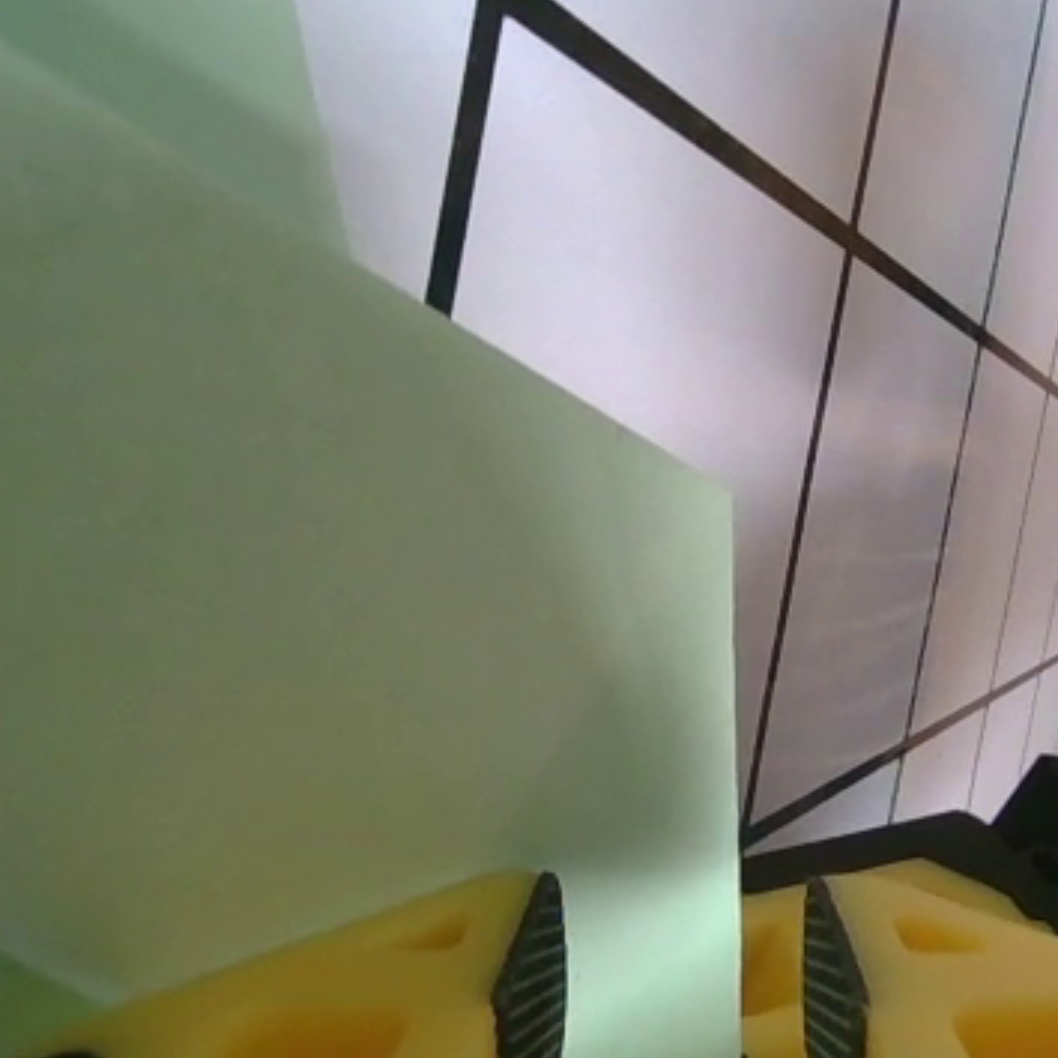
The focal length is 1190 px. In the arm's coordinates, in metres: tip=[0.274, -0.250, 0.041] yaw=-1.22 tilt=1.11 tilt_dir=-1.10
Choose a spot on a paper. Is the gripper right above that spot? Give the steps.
Paper: at (189, 611)
Going straight down, the gripper lands at: (366, 816)
Error right in the picture ≈ -0.023 m
Error up in the picture ≈ 0.033 m
Picture right, in the arm's axes = (cos(yaw), sin(yaw)) = (cos(-1.22), sin(-1.22)) = (0.344, -0.939)
Picture up, in the arm's axes = (-sin(yaw), cos(yaw)) = (0.939, 0.344)
Move = error right × picture right + error up × picture up = -0.023 × (0.344, -0.939) + 0.033 × (0.939, 0.344) = (0.023, 0.033) m
Goal = tip + move = (0.274, -0.250) + (0.023, 0.033) = (0.297, -0.217) m
Length of the move = √(0.023² + 0.033²) = 0.040 m
Lined up (within 0.02 m)? 0.040 ≥ 0.02, so no
